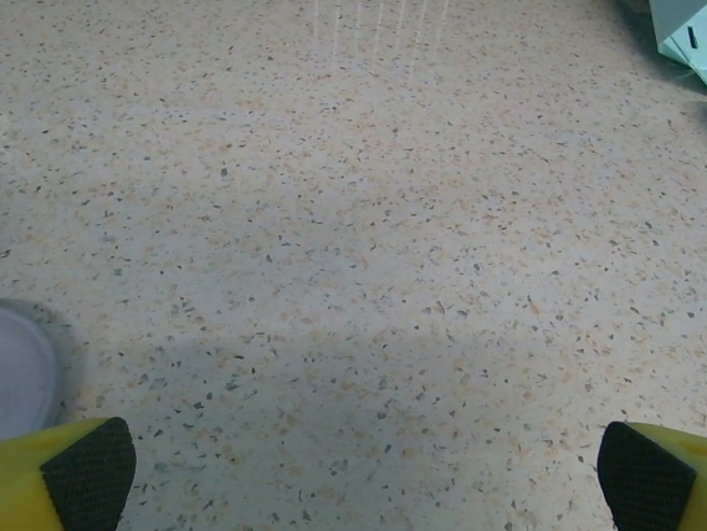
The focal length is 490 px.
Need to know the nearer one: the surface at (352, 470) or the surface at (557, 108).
The surface at (352, 470).
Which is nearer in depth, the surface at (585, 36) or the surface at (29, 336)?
The surface at (29, 336).
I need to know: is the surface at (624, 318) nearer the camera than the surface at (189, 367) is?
Nope.
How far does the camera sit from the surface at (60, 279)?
~18.9 centimetres.
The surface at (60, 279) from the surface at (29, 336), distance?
~3.4 centimetres.
